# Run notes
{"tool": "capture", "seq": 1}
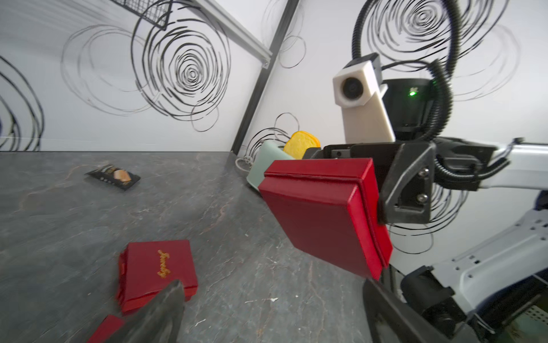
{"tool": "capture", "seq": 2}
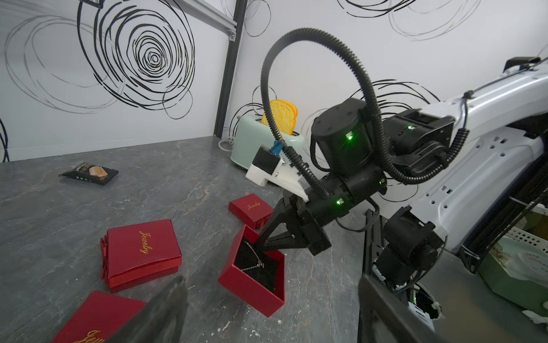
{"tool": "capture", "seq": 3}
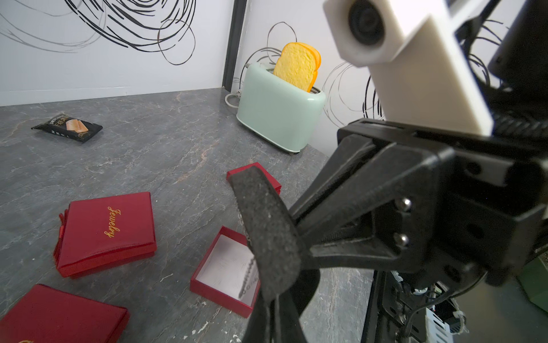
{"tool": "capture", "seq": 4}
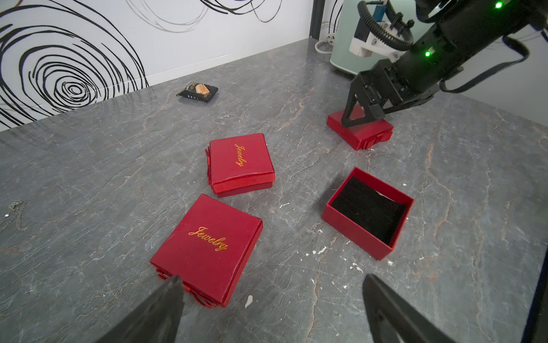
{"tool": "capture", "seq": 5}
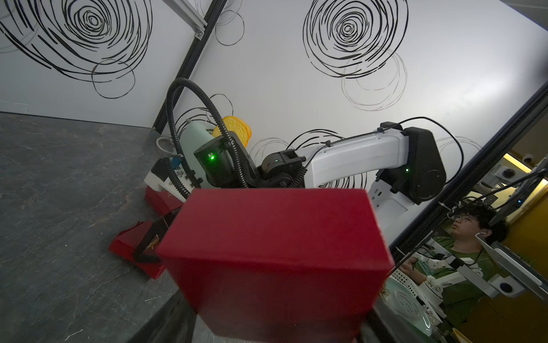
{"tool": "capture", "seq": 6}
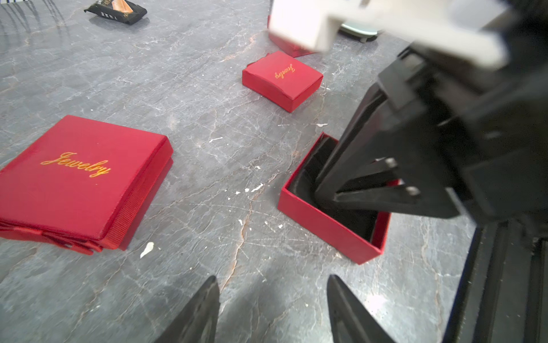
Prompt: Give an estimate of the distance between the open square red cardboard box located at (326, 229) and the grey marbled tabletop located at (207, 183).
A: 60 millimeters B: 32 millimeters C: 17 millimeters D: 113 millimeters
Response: D: 113 millimeters

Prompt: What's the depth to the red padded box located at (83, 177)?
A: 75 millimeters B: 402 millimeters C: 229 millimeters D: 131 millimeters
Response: D: 131 millimeters

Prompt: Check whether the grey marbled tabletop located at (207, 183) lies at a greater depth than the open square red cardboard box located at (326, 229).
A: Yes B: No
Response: A: Yes

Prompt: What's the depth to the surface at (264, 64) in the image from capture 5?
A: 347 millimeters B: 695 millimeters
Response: B: 695 millimeters

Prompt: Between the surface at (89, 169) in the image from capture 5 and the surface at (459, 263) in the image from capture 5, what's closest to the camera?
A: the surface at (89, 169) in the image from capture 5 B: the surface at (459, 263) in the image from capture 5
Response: A: the surface at (89, 169) in the image from capture 5

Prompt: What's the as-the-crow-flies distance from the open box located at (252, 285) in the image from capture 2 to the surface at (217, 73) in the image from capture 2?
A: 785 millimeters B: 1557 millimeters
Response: A: 785 millimeters

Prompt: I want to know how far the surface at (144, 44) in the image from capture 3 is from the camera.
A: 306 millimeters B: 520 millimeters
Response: B: 520 millimeters

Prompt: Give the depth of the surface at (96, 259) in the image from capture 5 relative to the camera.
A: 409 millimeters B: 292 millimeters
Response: B: 292 millimeters

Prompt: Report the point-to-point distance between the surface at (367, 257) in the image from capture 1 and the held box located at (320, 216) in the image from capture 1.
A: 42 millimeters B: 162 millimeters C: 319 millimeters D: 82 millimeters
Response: A: 42 millimeters

